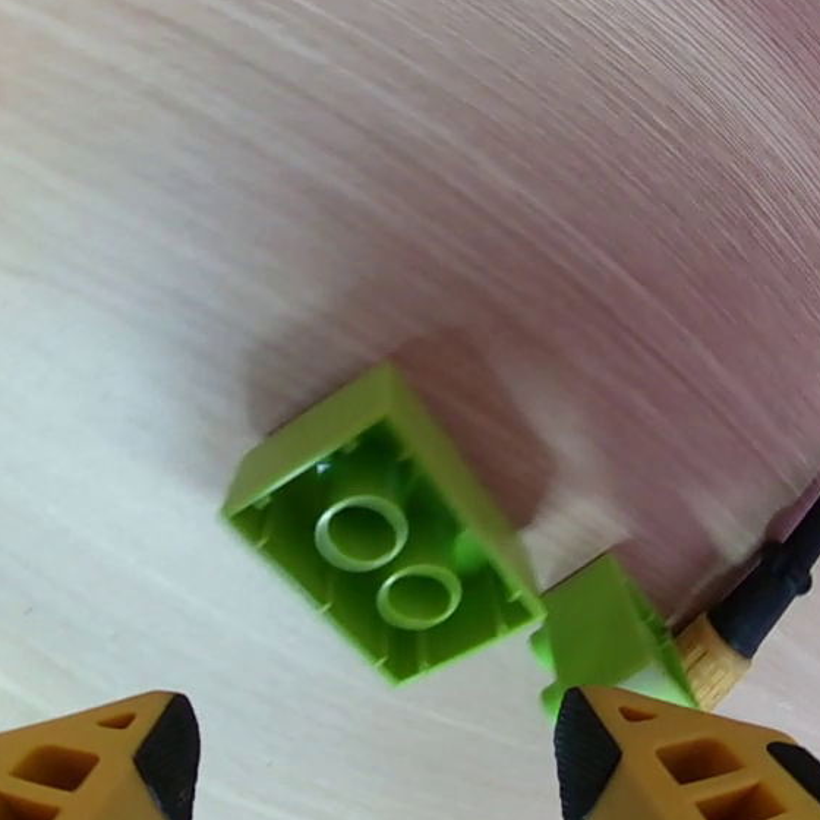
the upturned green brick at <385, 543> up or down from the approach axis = up
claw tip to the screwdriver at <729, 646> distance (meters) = 0.081
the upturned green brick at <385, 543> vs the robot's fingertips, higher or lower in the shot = higher
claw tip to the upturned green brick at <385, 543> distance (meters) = 0.030
